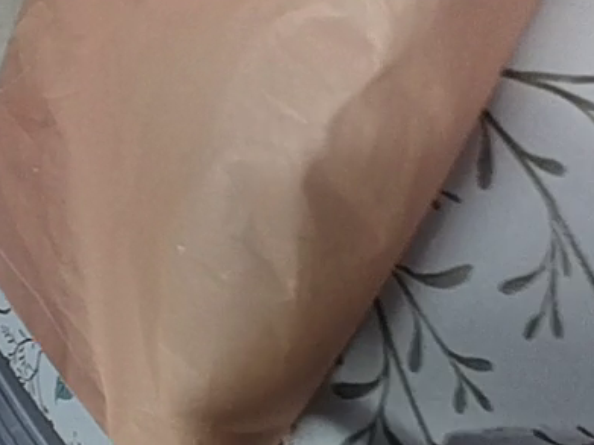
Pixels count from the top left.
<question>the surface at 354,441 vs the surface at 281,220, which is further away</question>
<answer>the surface at 354,441</answer>
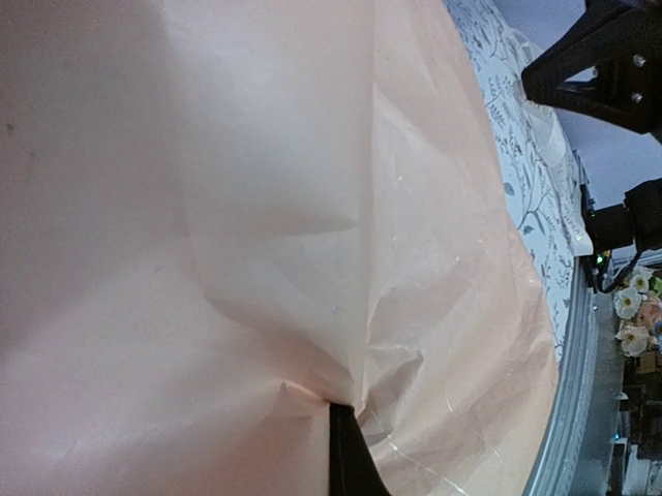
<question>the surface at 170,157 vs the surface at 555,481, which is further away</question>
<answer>the surface at 555,481</answer>
